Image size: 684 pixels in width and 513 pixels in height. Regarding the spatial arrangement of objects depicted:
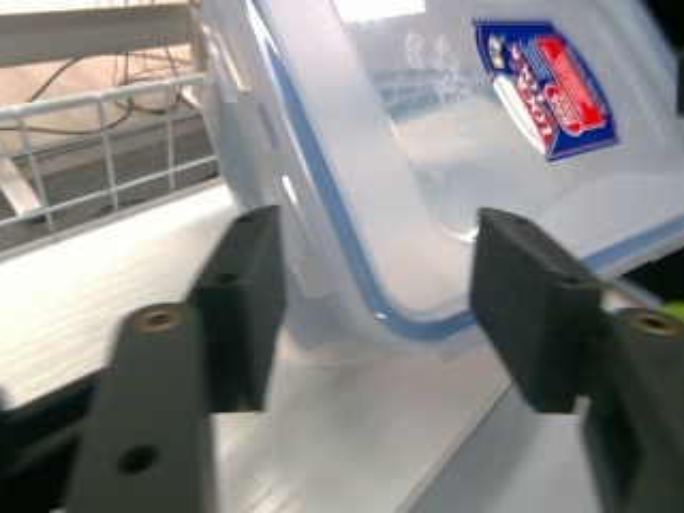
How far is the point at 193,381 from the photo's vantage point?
6.3 centimetres

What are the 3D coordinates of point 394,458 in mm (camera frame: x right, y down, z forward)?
(38, 145, 331)

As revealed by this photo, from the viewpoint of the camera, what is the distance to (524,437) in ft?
1.239

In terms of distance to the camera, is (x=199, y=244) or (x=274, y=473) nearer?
(x=274, y=473)

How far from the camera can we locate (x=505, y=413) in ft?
1.280

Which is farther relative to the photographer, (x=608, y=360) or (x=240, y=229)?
(x=240, y=229)

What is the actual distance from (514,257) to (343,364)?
299mm

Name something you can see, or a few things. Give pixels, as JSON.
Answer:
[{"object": "container", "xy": [494, 161]}, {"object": "wire rail", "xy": [56, 118]}]

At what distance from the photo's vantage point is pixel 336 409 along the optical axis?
1.150ft

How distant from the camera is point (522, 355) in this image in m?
0.091

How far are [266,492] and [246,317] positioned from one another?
26.1cm

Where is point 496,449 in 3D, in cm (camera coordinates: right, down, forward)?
(12.3, 15.4, 36.5)

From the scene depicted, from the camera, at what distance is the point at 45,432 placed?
0.069 m

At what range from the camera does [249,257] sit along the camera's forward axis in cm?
9.1

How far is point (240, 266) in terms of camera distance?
0.088 metres

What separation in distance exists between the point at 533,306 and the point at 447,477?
0.301 m

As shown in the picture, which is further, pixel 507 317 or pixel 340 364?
pixel 340 364
